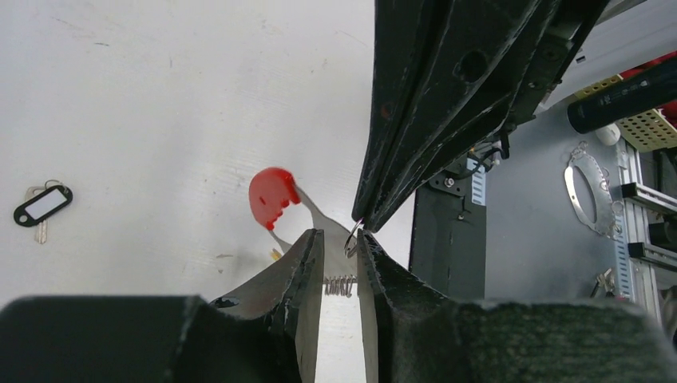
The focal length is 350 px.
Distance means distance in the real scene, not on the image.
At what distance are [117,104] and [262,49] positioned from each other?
0.608 ft

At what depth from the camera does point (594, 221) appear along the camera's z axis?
0.651 meters

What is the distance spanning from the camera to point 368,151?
0.135 metres

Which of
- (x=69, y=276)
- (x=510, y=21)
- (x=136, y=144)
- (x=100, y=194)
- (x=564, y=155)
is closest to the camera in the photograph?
(x=510, y=21)

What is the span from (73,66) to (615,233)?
898 millimetres

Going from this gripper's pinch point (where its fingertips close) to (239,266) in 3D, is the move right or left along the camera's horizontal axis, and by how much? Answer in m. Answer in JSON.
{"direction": "left", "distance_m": 0.111}

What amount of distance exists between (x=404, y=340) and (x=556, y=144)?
0.741m

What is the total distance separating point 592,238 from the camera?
0.637 m

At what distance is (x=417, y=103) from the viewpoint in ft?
0.382

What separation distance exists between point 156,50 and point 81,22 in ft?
0.248

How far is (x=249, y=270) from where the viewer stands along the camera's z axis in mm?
381

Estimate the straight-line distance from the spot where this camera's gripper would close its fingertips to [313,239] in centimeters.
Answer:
2.6

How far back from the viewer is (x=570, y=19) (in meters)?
0.113

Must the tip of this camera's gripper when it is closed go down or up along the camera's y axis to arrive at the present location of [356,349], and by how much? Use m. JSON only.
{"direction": "down", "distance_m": 0.165}

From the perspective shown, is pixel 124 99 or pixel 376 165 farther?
pixel 124 99

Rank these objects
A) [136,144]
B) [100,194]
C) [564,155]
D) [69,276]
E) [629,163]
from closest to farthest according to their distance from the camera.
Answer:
1. [69,276]
2. [100,194]
3. [136,144]
4. [564,155]
5. [629,163]

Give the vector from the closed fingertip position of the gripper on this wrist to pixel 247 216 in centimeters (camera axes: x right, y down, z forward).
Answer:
(-10.7, 0.7, 24.3)

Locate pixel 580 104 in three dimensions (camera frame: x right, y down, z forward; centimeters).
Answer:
(46.5, -17.7, 67.1)

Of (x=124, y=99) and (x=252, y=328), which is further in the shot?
(x=124, y=99)

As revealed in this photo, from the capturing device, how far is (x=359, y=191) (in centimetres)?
14.5

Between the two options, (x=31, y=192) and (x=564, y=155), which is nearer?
(x=31, y=192)

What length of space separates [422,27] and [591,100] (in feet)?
2.372

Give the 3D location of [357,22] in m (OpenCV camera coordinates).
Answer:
(0.022, -0.263, 0.529)

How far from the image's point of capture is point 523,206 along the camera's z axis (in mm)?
581

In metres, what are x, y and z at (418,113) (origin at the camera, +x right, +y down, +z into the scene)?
(0.026, -0.027, 0.118)

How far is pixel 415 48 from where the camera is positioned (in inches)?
4.24

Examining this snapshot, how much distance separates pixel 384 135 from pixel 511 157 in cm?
54.5
